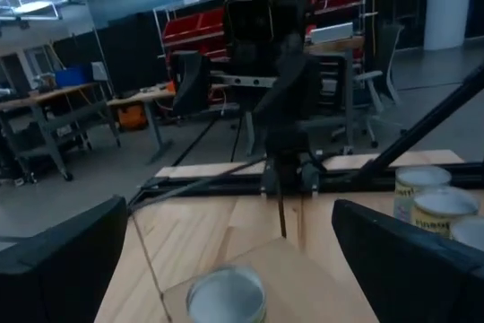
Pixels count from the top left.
Give the straight-line distance between the silver-topped tin can near (225, 295) and the tool tip. Tell me briefly. -> From the end effector fingertips to the silver-topped tin can near (225, 295) it is 0.159 metres.
